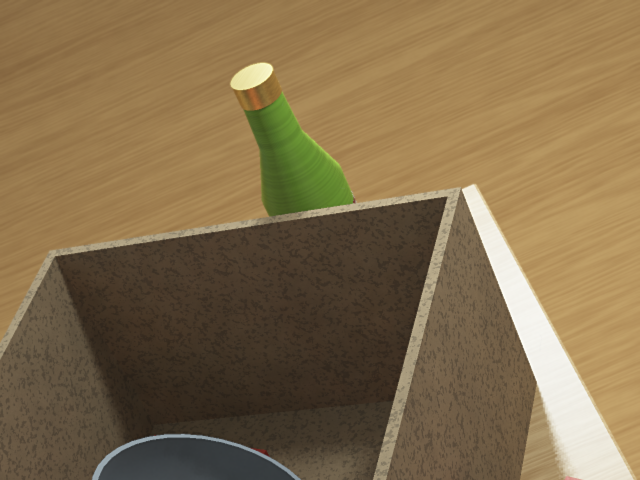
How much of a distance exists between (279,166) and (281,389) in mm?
163

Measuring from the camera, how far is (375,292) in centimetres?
104.9

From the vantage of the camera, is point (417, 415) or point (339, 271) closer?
point (417, 415)

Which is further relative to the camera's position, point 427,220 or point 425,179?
point 425,179

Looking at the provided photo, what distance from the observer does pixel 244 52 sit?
3.649 meters

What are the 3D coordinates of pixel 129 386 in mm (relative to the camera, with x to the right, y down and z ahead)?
(-138, 106, 1161)

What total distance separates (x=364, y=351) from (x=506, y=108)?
80.46 inches

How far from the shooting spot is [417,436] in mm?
858

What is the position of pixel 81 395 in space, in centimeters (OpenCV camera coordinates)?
(-16.4, 10.7, 110.1)

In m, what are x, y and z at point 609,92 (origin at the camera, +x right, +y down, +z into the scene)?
(0.541, -0.276, 2.993)

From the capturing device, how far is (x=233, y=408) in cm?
115.5

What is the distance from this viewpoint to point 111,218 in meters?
3.290

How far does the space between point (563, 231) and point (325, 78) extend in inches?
34.43

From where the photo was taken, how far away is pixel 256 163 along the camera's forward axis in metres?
3.252

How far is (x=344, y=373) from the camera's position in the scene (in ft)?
3.626

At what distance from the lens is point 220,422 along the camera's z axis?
116.1cm

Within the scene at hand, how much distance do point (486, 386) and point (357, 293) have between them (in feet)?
0.395

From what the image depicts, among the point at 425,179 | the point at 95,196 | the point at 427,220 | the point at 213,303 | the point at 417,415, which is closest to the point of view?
the point at 417,415

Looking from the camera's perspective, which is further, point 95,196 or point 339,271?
point 95,196

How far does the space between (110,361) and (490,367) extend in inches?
11.69

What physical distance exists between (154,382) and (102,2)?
122.59 inches

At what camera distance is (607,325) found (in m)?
2.496

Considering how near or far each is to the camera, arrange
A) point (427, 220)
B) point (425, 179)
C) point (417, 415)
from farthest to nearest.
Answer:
point (425, 179) → point (427, 220) → point (417, 415)
